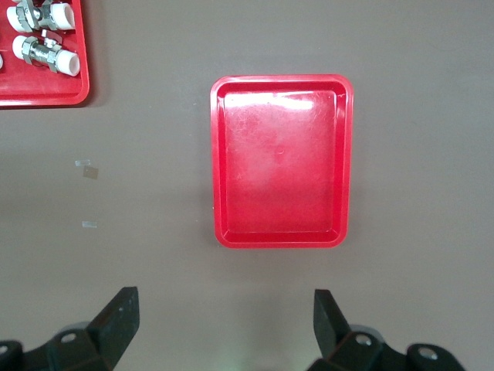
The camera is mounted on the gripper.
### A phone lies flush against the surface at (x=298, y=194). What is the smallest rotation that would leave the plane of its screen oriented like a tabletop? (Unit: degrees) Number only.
0

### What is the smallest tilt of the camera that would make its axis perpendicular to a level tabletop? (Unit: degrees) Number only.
11

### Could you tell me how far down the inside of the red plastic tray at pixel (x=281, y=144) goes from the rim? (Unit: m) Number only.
0.030

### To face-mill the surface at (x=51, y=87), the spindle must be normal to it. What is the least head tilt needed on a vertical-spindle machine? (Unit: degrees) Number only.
2

